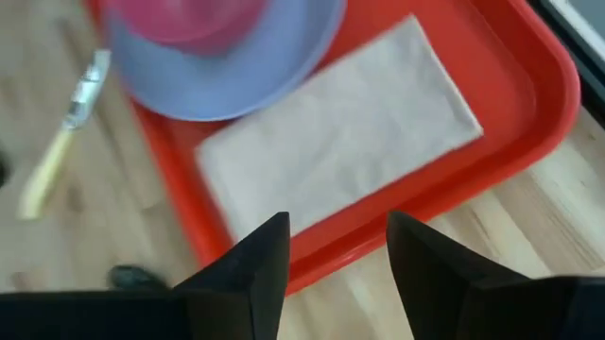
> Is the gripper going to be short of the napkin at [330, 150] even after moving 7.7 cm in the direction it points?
Yep
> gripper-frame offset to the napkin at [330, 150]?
1.0 cm to the right, 2.5 cm down, 17.4 cm forward
